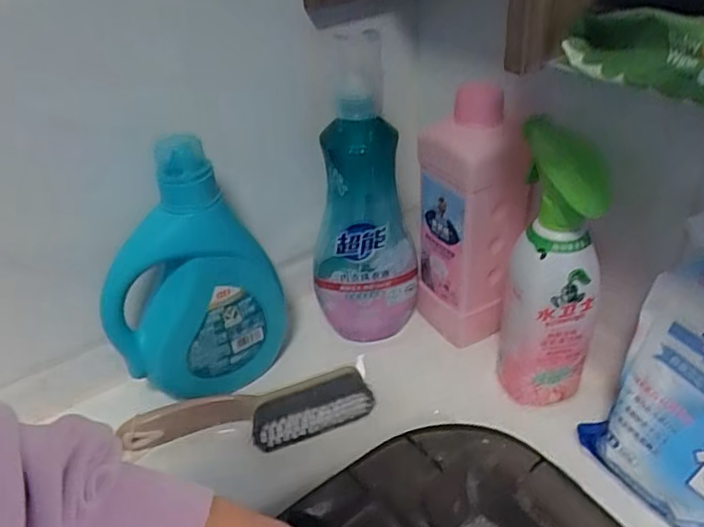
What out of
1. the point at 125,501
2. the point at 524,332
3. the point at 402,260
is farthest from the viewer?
the point at 402,260

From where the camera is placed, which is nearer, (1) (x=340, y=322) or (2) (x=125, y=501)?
(2) (x=125, y=501)

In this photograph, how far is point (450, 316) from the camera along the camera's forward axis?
569mm

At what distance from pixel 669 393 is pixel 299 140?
586 millimetres

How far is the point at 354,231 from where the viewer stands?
53.9cm

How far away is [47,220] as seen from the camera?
0.491 m

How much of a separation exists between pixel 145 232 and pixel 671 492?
1.407ft

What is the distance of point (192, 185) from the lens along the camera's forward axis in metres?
0.454

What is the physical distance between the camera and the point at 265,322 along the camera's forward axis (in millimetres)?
545

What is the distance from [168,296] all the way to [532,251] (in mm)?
292

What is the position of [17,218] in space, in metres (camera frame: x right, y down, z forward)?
(-0.269, -0.036, 0.477)

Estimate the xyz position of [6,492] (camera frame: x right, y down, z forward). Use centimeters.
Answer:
(-12.3, 8.2, 21.2)

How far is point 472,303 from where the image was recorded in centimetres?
56.9

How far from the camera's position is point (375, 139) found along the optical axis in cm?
49.9

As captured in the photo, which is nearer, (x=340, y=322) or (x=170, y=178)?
(x=170, y=178)

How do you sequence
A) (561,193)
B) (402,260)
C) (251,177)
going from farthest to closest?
1. (251,177)
2. (402,260)
3. (561,193)

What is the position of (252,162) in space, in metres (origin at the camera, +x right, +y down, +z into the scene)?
(-0.139, -0.140, 0.826)

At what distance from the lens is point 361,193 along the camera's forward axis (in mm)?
537

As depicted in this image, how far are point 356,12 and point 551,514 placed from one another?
467 mm

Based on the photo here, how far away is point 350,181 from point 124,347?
0.777 ft

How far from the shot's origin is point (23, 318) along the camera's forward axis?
1.668 ft

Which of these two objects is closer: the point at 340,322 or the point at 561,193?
the point at 561,193

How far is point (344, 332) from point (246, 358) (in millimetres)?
112
